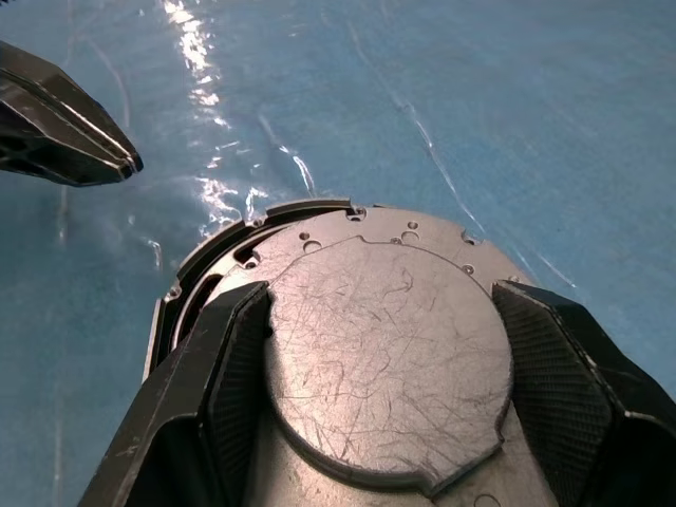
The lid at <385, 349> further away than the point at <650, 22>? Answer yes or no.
no
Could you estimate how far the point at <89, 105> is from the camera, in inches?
approx. 4.3 inches
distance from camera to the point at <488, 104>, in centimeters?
approx. 21.2 centimeters
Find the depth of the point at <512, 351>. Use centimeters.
approx. 9.0 centimeters
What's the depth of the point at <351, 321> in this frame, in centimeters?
approx. 9.2 centimeters
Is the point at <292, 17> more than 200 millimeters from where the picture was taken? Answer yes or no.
yes
